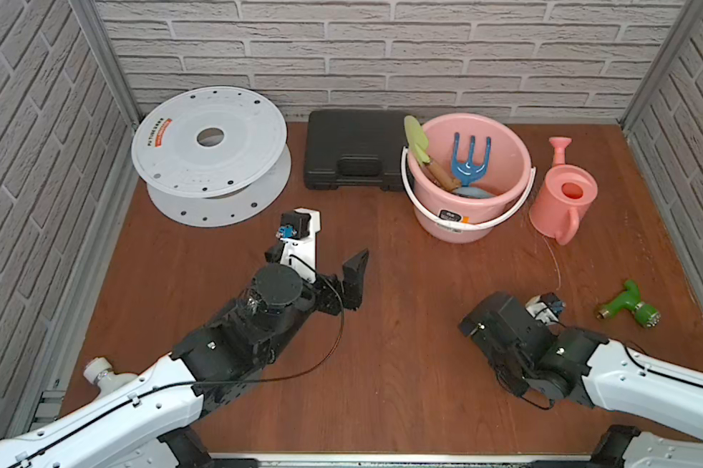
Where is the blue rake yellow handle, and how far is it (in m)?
(469, 171), 1.006 m
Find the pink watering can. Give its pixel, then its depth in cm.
(564, 193), 95.2 cm
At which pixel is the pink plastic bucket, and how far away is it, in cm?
(477, 169), 101.1 cm
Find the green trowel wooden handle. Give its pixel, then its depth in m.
(417, 137), 0.947 m
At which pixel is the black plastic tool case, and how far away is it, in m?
(338, 152), 1.076 m
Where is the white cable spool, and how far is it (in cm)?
(220, 155), 103.1 cm
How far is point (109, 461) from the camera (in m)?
0.486
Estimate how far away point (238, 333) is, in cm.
58.8
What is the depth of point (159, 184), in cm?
98.3
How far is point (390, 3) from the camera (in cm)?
102.7
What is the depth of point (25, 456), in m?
0.441
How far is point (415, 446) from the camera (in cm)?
79.8
